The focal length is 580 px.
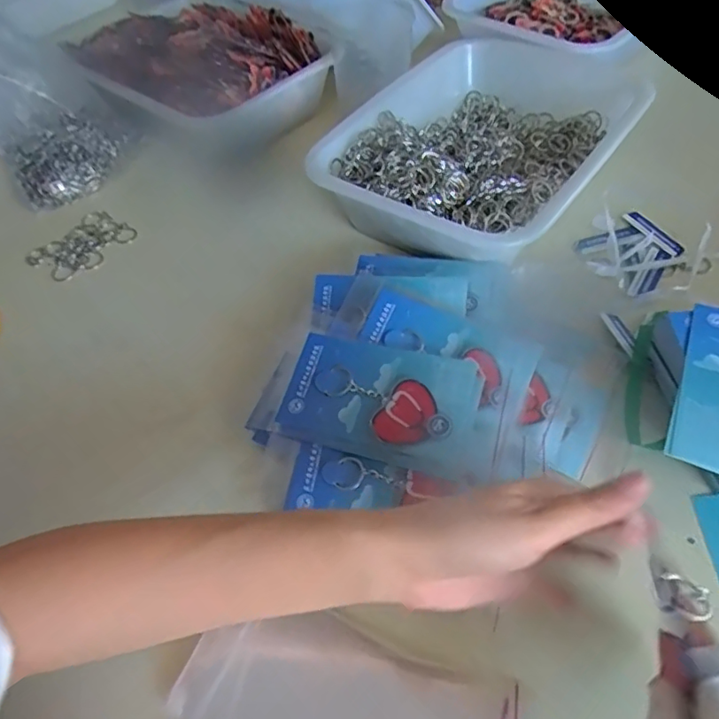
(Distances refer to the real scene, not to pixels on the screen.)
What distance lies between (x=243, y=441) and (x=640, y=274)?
391mm

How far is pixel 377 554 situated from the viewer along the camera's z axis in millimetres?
261

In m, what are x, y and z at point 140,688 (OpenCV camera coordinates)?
(-0.130, 0.195, 0.343)

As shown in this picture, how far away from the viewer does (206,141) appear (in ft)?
2.17

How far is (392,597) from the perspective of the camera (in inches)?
10.70

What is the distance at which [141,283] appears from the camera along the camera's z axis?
662 mm

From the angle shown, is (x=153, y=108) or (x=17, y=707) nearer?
(x=17, y=707)

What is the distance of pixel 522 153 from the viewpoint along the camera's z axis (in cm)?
62.6

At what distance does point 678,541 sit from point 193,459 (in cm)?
35.8

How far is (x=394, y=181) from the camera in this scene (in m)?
0.55

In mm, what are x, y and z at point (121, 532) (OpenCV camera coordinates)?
(-124, 90, 301)

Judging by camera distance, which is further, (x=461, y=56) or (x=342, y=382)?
(x=461, y=56)

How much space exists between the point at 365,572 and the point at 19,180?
62.7cm

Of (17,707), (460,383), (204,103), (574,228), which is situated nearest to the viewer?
(17,707)

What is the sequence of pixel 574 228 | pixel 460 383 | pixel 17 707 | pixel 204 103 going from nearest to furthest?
1. pixel 17 707
2. pixel 460 383
3. pixel 574 228
4. pixel 204 103

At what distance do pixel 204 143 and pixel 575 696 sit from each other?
2.056ft

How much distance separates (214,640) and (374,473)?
0.15m

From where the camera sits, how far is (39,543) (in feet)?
1.01

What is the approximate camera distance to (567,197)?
19.71 inches

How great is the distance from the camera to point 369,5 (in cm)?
65.3

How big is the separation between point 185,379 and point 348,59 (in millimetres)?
435

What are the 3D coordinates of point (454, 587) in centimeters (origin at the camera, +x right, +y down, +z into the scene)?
(4.5, 10.8, 27.3)
